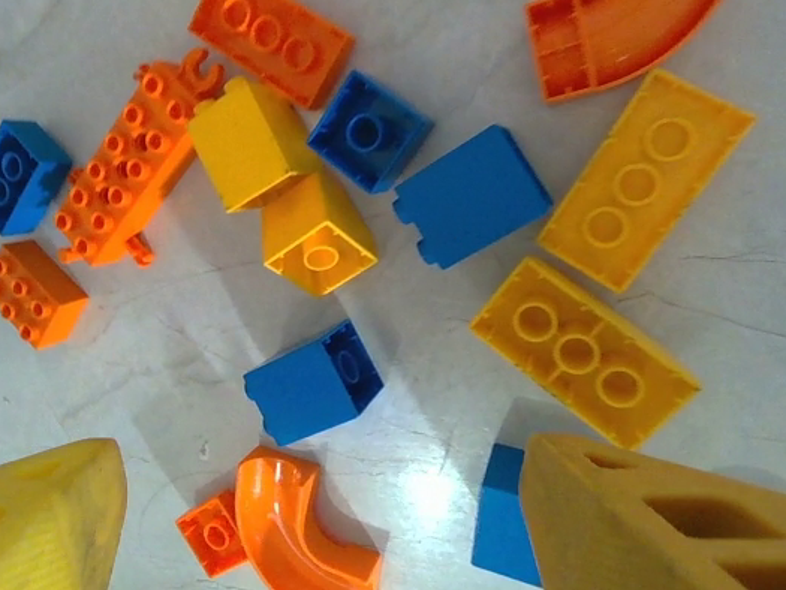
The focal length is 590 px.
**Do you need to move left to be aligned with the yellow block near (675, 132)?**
no

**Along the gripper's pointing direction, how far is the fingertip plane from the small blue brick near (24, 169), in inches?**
about 7.8in

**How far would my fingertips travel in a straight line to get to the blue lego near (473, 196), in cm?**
about 11.7cm

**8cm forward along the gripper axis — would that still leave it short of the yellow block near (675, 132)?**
yes

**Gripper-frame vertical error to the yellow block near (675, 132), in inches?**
up: 1.0in

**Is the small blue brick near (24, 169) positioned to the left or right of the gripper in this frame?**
left

